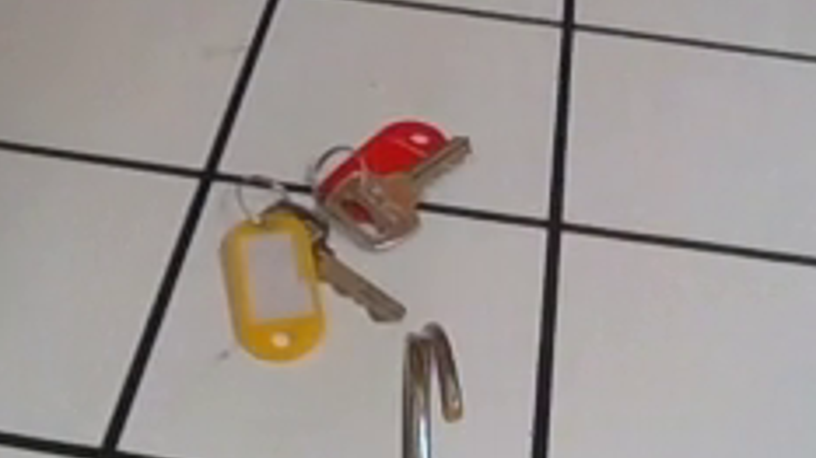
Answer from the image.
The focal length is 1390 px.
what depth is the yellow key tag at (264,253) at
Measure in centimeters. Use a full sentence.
Along the camera's viewing axis, the yellow key tag at (264,253) is 37.5 cm out.

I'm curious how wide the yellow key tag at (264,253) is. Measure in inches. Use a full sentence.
The span of the yellow key tag at (264,253) from edge to edge is 0.9 in.

